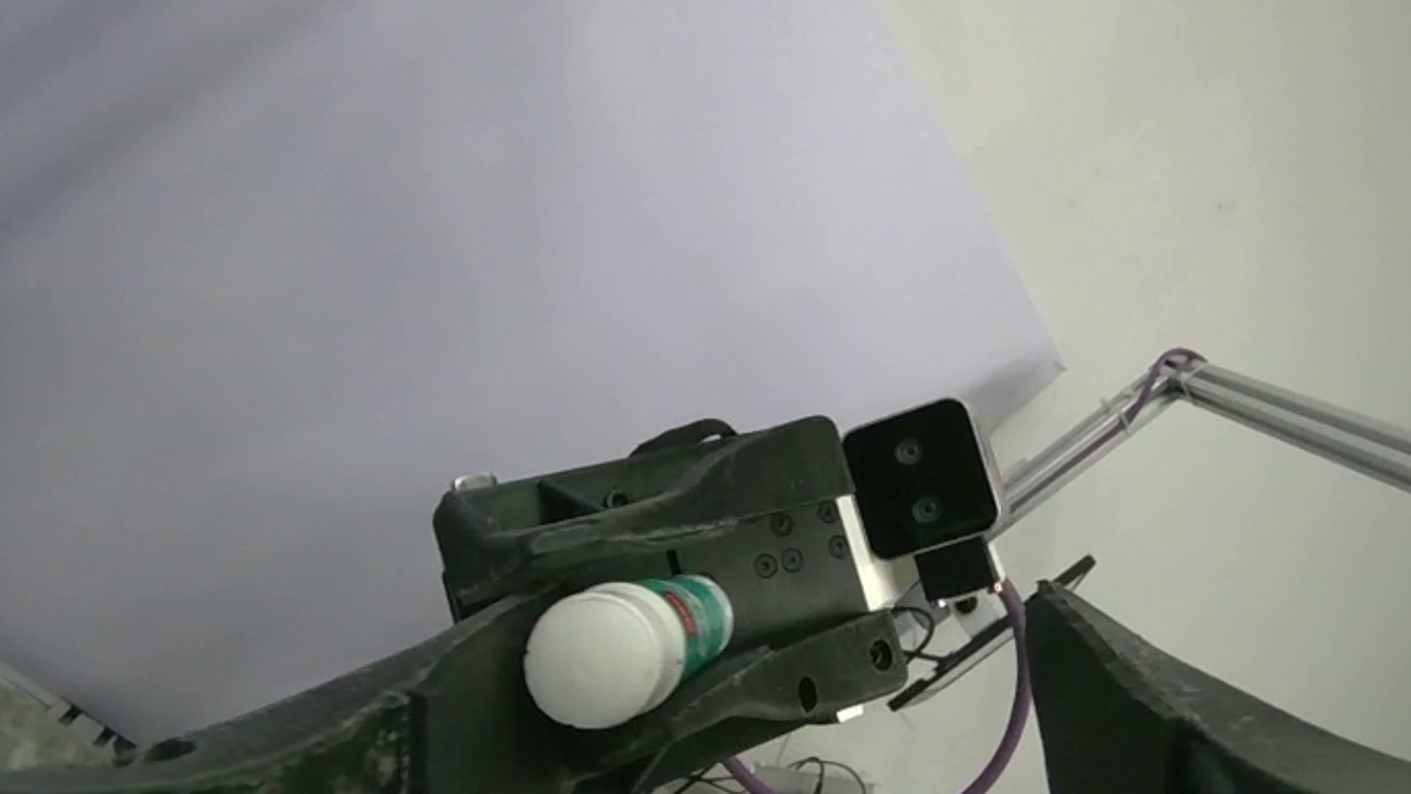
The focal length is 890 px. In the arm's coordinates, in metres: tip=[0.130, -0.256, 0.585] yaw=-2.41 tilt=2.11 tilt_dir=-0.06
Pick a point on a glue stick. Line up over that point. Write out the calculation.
Glue stick: pixel (626, 637)
Where the gripper would land: (694, 683)
Error right in the picture ≈ -0.013 m
Error up in the picture ≈ -0.026 m, after correcting for the viewing angle (in raw pixels, the point is above the landing spot)
Picture right, in the arm's axes = (cos(yaw), sin(yaw)) = (cos(-2.41), sin(-2.41)) = (-0.744, -0.668)
Picture up, in the arm's axes = (-sin(yaw), cos(yaw)) = (0.668, -0.744)
Move = error right · picture right + error up · picture up = -0.013 · (-0.744, -0.668) + (-0.026) · (0.668, -0.744) = (-0.008, 0.028) m
New position = tip + move = (0.130, -0.256) + (-0.008, 0.028) = (0.122, -0.228) m
Length of the move = √((-0.008)² + 0.028²) = 0.029 m
Lined up before moving (within 0.02 m)? 0.029 ≥ 0.02, so no
